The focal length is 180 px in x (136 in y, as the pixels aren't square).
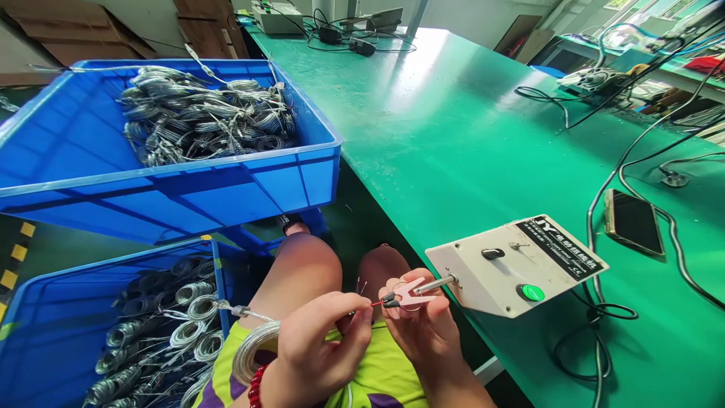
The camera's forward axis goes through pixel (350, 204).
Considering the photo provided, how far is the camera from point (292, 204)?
42.3 centimetres

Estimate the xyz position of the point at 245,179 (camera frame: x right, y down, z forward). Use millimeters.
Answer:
(-152, -48, 260)

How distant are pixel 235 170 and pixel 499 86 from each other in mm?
949

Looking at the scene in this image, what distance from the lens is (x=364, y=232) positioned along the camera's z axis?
3.424 ft

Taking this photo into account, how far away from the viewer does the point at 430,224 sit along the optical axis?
0.866 feet

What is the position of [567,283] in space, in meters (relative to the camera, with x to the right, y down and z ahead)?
(0.216, 0.105, 0.178)

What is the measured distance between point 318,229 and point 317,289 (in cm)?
59.0

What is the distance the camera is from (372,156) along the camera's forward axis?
340mm

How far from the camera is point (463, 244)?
191 mm

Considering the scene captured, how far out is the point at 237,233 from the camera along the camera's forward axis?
67.8cm

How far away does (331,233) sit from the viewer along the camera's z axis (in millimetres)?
987

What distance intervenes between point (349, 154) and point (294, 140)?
276mm

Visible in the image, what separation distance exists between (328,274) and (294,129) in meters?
0.51

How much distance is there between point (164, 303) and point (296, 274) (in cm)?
95.0

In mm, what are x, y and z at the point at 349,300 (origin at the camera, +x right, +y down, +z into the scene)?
(-1, 109, 153)

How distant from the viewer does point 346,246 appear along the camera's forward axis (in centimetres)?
99.3

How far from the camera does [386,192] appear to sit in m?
0.29
